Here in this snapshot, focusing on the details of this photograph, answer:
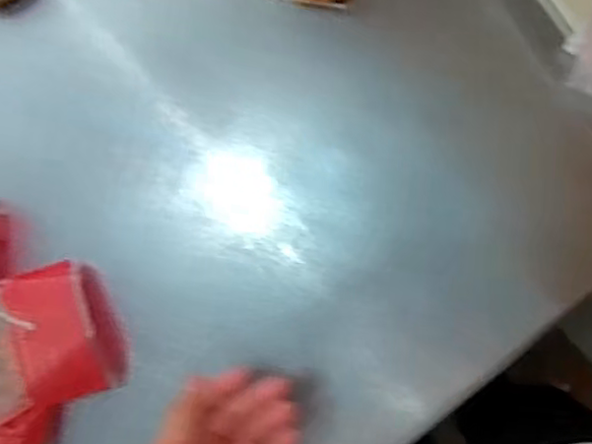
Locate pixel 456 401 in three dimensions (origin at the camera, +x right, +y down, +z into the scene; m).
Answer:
(0.125, 0.139, 0.480)

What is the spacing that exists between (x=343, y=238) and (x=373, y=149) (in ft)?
0.243

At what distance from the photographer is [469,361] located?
48.2cm

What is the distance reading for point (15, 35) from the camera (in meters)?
0.558

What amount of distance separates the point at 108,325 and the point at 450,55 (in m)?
0.325

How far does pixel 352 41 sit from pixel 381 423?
0.968ft

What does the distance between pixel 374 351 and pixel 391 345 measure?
14 mm

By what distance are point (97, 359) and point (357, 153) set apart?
0.240m

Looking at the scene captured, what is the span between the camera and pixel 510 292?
48.2cm

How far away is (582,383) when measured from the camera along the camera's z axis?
1.154 m

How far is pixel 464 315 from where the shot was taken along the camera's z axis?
48.8 centimetres

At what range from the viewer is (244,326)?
1.664 ft

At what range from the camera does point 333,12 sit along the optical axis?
50.1 centimetres

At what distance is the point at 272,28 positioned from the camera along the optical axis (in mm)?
510

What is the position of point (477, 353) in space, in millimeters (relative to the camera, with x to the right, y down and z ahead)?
(142, 103, 482)

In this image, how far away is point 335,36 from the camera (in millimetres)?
499

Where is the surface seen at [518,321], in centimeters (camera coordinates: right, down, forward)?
(17.6, 7.8, 48.0)

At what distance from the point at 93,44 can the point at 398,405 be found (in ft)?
1.212
